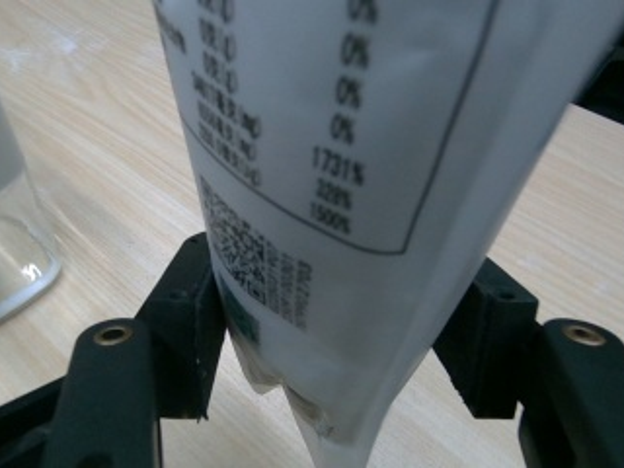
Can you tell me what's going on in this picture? A black two-fingered gripper is holding a white printed packet above a pale wood-grain surface, with part of a clear container visible at the left.
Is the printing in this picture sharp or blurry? The printing is rather blurry, especially the text toward the top.
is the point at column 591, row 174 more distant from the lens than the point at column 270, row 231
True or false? True
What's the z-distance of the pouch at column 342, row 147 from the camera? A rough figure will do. 0.04 m
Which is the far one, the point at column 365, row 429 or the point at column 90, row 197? The point at column 90, row 197
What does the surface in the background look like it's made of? It looks like light-coloured wood or a wood-grain laminate.
